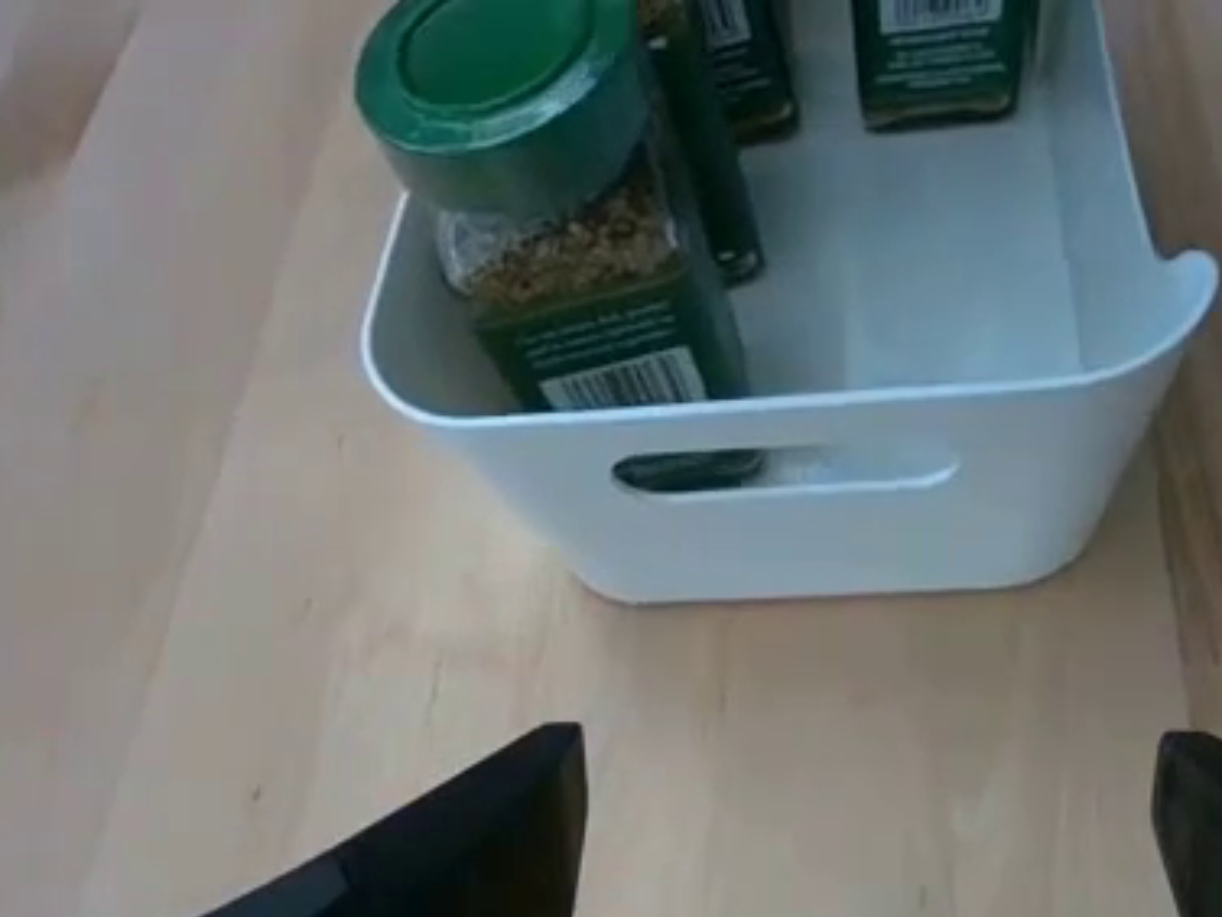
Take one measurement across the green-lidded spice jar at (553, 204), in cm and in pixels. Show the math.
Real span ≈ 4.2 cm
Edge pixels: (435, 243), (683, 162)
Apparent span = √((683 − 435)² + (243 − 162)²) = 261 px
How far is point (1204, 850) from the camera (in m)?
0.095
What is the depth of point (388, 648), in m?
0.247
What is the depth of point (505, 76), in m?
0.152
